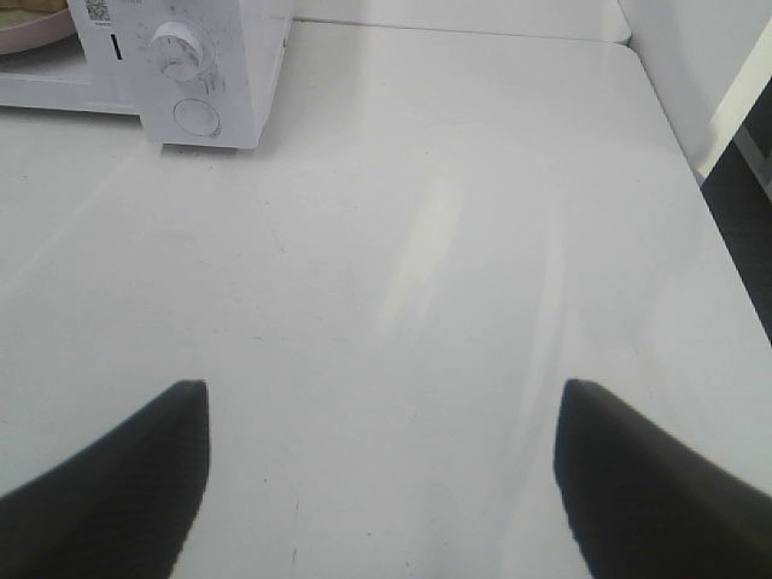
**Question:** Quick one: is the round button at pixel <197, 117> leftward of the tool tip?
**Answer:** yes

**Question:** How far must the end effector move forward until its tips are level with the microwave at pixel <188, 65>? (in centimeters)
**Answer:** 35.5 centimeters

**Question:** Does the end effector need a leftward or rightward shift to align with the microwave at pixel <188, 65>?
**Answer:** left

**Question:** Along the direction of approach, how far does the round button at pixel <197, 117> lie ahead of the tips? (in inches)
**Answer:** 15.7 inches

